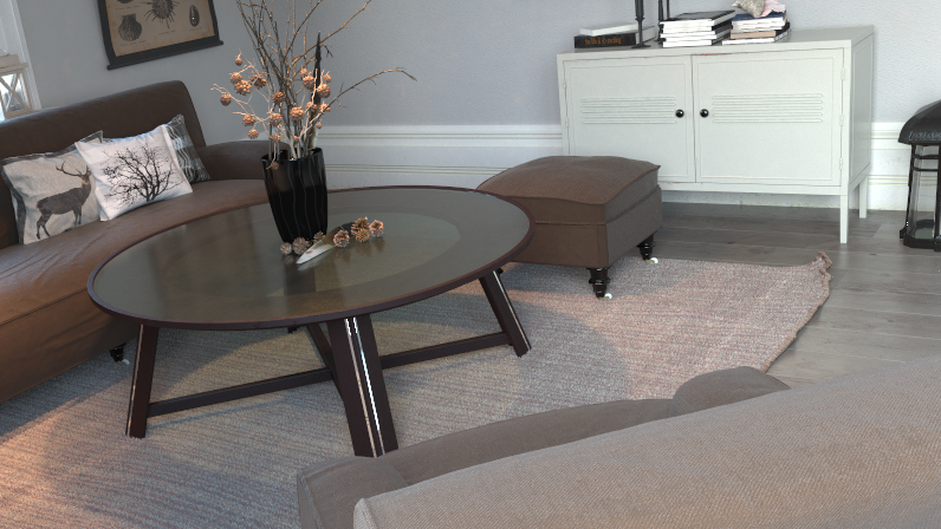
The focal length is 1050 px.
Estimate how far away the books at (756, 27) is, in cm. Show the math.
Opposite edges: (731, 30), (789, 28)
True size ~ 22.2 cm
Apparent size = sqrt((789 - 731)**2 + (30 - 28)**2) = 58 px
Depth = focal length * true size / apparent size = 1050 * 22.2 / 58 = 401.9 cm
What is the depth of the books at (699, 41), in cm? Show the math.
Opposite edges: (663, 42), (722, 39)
True size ~ 23.6 cm
Apparent size = sqrt((722 - 663)**2 + (42 - 39)**2) = 59 px
Depth = focal length * true size / apparent size = 1050 * 23.6 / 59 = 420.0 cm
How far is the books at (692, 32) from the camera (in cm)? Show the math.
Opposite edges: (660, 32), (731, 29)
True size ~ 28.0 cm
Apparent size = sqrt((731 - 660)**2 + (32 - 29)**2) = 71 px
Depth = focal length * true size / apparent size = 1050 * 28.0 / 71 = 414.1 cm
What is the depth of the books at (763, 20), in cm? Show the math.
Opposite edges: (731, 22), (787, 20)
True size ~ 21.4 cm
Apparent size = sqrt((787 - 731)**2 + (22 - 20)**2) = 56 px
Depth = focal length * true size / apparent size = 1050 * 21.4 / 56 = 401.2 cm
